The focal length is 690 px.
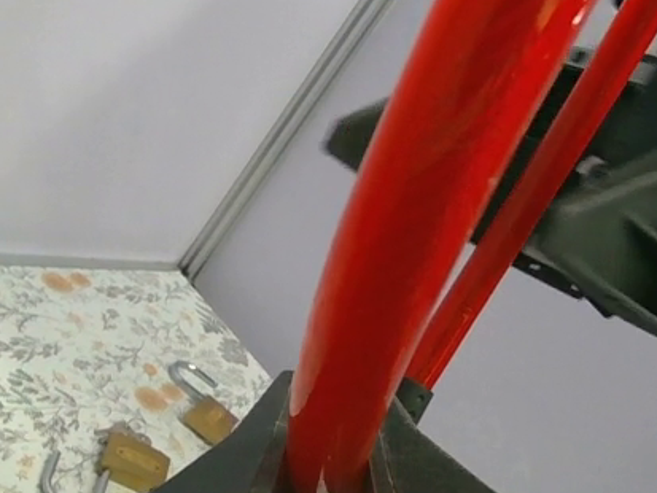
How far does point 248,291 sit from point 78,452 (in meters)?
0.484

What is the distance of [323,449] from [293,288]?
0.969 metres

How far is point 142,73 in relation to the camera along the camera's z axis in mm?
826

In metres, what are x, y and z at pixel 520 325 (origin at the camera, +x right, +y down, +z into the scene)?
(0.253, 0.104, 0.889)

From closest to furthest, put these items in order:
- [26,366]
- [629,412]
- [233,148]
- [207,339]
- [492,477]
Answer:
[26,366] < [629,412] < [492,477] < [207,339] < [233,148]

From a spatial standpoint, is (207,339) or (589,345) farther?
(207,339)

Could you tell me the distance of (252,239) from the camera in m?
1.105

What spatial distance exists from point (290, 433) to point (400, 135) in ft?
0.163

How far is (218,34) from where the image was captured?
86.5cm

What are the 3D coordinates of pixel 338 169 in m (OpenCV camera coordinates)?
(0.015, -0.114, 1.037)

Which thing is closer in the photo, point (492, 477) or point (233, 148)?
point (492, 477)

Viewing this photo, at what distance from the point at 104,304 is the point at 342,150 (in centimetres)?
70.7

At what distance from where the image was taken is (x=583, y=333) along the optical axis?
85.2 centimetres

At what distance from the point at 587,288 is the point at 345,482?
0.410 ft

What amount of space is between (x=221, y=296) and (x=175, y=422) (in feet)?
1.208

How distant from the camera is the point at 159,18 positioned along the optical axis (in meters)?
0.790

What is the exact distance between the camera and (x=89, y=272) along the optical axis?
0.923m

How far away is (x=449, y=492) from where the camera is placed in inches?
3.14

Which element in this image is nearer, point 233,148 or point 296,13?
point 296,13

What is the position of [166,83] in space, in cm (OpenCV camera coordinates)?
(-20.0, -20.0, 86.2)

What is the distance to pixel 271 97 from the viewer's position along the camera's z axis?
1.022 m

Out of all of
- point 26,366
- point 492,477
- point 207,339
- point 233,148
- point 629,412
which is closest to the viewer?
point 26,366

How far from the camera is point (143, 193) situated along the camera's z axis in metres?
0.968
